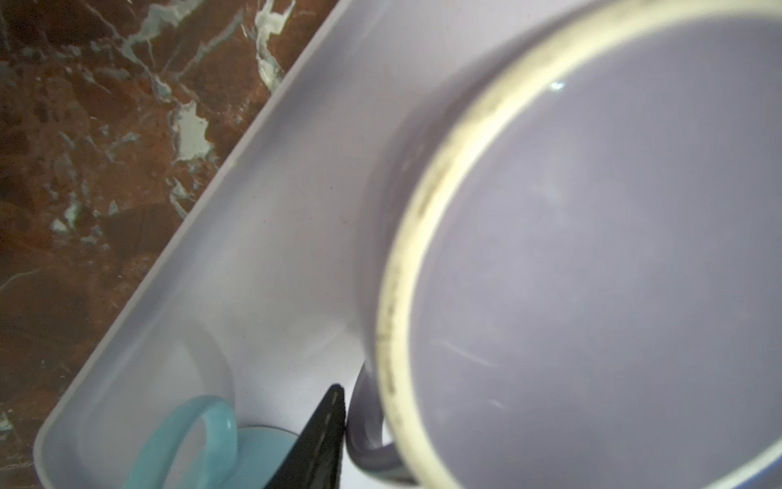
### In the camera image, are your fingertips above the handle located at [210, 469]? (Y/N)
Y

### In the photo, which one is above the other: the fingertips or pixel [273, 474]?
the fingertips

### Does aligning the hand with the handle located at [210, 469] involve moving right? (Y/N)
N

